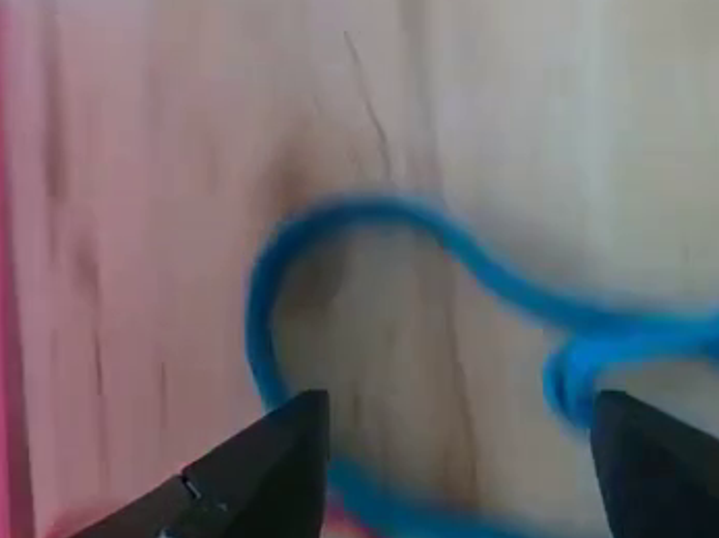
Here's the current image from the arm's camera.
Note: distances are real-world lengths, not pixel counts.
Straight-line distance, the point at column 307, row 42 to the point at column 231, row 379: 8 cm.
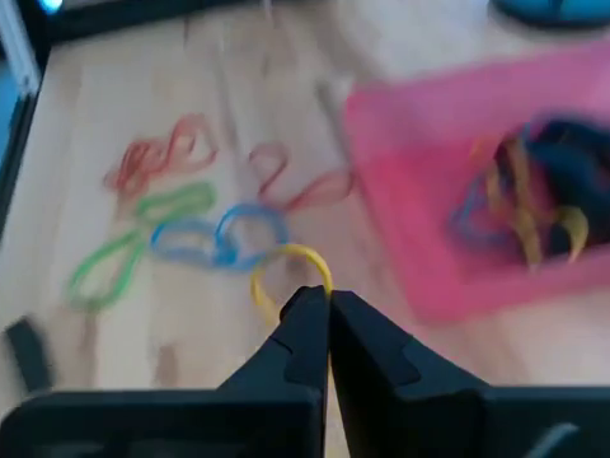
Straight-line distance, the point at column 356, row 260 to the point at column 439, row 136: 15 cm.
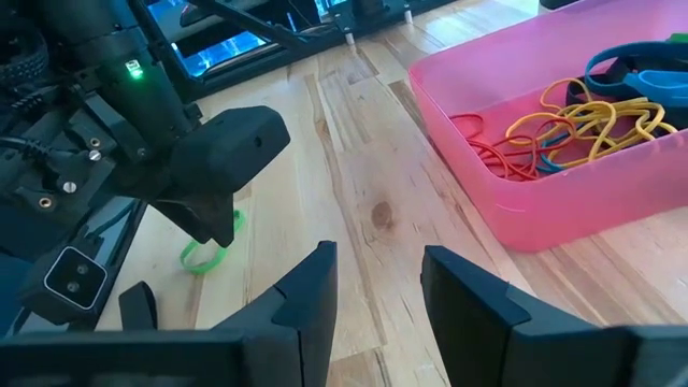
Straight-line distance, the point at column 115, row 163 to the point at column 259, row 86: 45 cm.
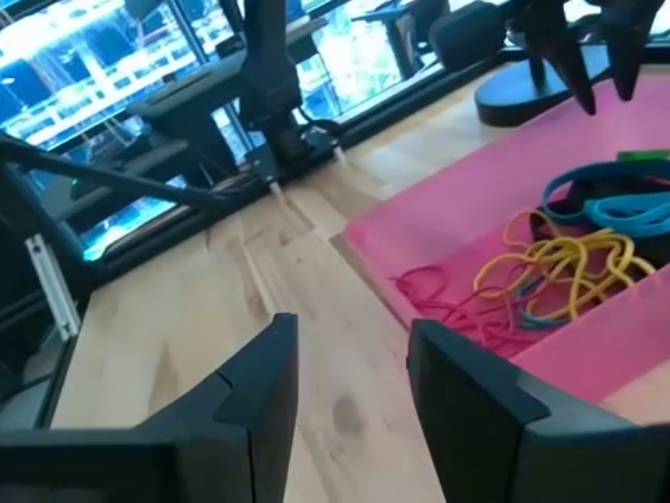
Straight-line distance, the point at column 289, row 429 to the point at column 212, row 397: 3 cm.
